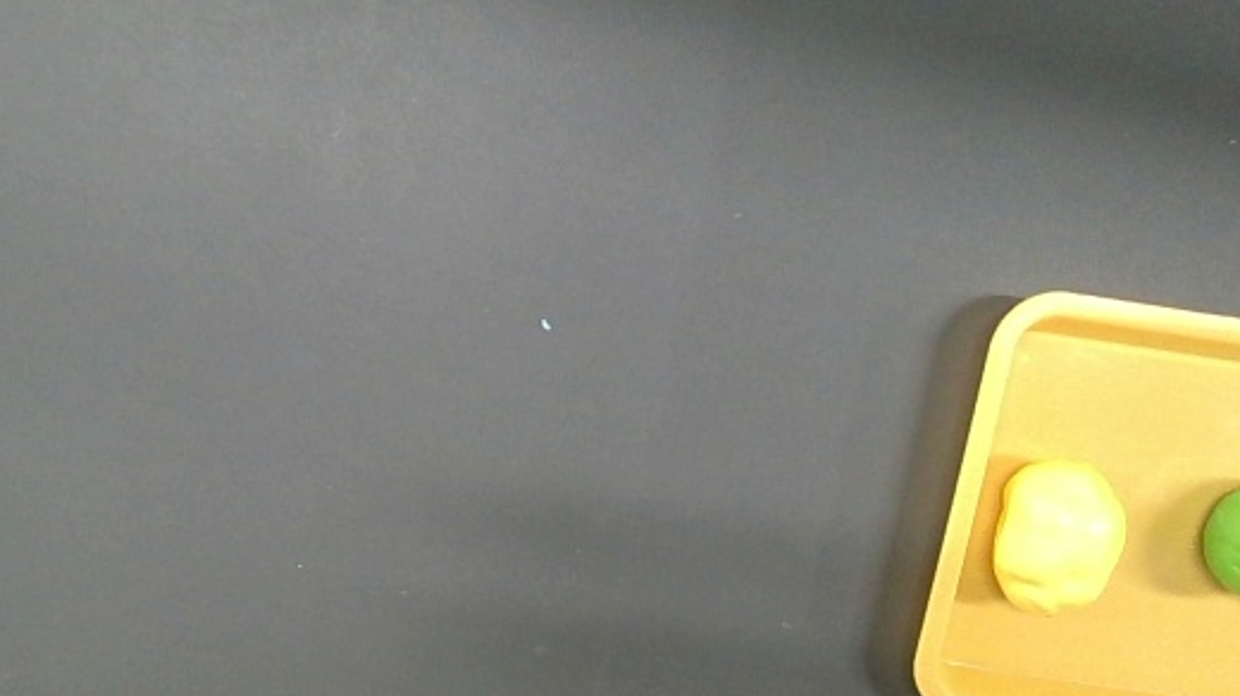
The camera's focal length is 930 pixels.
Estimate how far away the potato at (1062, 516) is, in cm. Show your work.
Actual size ≈ 9.0 cm
Endpoints: (1049, 614), (1071, 460)
Apparent size = √((1071 − 1049)² + (614 − 460)²) = 156 px
Depth = focal length × actual size ÷ apparent size = 930 × 9.0 ÷ 156 = 53.7 cm
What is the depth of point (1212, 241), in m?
0.54
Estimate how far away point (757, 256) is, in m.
0.55
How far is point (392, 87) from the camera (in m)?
0.53
